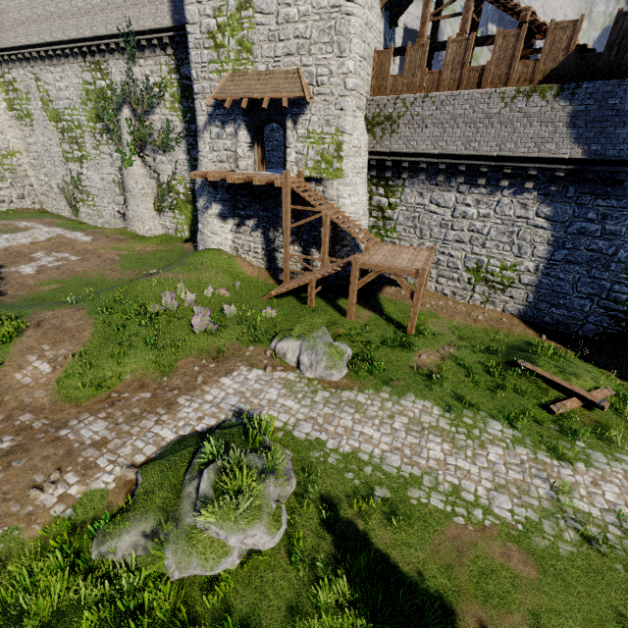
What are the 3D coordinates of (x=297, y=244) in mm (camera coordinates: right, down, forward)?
(-989, -4227, 19188)

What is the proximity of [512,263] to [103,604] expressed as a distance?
18794mm

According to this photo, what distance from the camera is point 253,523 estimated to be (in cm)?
635

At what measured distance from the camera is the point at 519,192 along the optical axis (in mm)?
14641

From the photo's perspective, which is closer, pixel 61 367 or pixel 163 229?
pixel 61 367

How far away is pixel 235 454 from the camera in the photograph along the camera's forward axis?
7.29m

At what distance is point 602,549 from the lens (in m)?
7.08

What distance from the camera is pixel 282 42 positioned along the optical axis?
15508 millimetres

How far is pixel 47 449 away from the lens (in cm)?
849

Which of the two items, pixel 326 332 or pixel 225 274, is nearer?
pixel 326 332

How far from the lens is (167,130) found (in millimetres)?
23125

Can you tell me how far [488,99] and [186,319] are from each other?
55.0 feet

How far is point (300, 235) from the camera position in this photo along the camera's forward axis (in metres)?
19.0

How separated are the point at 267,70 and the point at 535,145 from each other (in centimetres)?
1336

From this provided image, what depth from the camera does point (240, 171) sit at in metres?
18.9

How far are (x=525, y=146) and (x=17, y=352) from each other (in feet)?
71.7

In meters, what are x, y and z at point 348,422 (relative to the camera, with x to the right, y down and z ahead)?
(1.12, 3.50, 10.14)

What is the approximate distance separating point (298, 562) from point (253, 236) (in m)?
18.1

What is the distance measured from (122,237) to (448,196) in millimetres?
24818

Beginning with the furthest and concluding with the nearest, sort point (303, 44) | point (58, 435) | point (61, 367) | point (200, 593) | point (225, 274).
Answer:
point (225, 274), point (303, 44), point (61, 367), point (58, 435), point (200, 593)

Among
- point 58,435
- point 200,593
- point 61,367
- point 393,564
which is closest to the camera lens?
point 200,593

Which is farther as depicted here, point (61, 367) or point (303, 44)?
point (303, 44)

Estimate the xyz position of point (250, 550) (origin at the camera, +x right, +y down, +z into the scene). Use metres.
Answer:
(-1.37, 5.11, 6.78)
